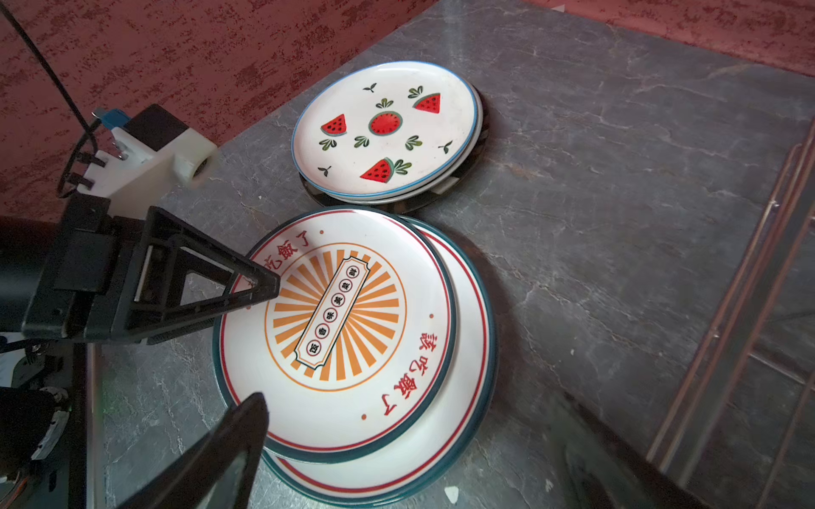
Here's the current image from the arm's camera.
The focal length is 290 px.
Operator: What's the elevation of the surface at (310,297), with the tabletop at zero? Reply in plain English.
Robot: Its height is 36 mm.
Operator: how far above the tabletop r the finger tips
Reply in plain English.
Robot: I'd estimate 132 mm.
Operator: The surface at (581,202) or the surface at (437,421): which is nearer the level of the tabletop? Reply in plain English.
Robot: It's the surface at (581,202).
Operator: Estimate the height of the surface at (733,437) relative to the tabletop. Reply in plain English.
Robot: Its height is 0 mm.
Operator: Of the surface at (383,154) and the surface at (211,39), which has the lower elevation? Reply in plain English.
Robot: The surface at (383,154) is lower.
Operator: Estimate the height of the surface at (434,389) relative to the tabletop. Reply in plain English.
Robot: It's 28 mm up.
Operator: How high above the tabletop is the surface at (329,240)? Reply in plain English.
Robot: Its height is 42 mm.
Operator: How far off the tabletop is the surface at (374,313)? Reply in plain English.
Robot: Its height is 30 mm.
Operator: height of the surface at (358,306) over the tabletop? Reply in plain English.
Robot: Its height is 31 mm.
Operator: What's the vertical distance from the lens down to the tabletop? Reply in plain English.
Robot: The camera is at 235 mm.
